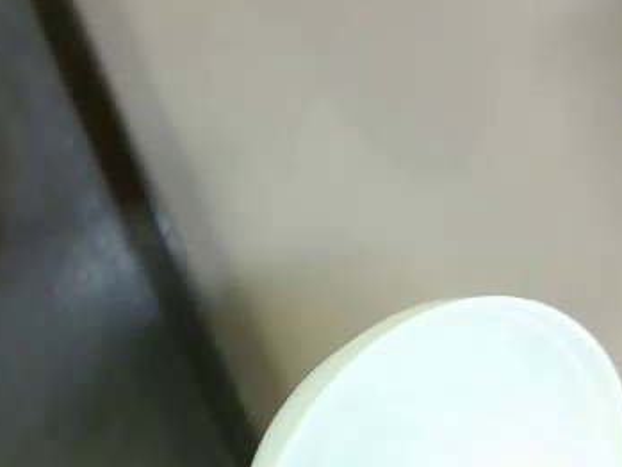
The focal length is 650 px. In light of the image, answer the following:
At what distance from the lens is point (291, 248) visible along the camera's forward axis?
286 millimetres

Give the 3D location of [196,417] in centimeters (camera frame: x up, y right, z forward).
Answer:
(-8.2, -5.0, 27.7)

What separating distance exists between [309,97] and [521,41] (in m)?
0.115

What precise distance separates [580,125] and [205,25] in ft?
0.634

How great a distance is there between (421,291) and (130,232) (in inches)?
5.32

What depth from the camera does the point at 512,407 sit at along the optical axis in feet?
0.486

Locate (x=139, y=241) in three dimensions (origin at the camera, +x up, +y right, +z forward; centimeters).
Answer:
(-0.3, -7.2, 26.7)

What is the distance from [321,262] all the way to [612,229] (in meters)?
0.162

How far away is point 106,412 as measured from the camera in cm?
26.8

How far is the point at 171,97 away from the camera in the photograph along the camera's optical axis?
27.2 cm

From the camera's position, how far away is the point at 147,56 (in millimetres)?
268

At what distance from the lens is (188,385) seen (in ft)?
0.904

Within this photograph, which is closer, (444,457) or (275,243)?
(444,457)

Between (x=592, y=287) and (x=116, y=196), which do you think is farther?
(x=592, y=287)

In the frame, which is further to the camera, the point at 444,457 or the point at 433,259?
the point at 433,259

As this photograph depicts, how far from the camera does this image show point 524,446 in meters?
0.150

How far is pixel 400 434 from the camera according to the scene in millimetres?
144

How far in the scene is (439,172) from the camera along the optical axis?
299 millimetres

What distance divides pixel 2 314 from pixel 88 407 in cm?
5.6

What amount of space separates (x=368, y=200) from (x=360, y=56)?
0.216 feet

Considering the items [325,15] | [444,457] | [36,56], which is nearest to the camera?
[444,457]

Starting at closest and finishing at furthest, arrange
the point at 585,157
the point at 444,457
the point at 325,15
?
the point at 444,457, the point at 325,15, the point at 585,157

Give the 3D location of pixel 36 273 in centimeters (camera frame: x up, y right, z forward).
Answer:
(-1.6, -11.7, 25.8)
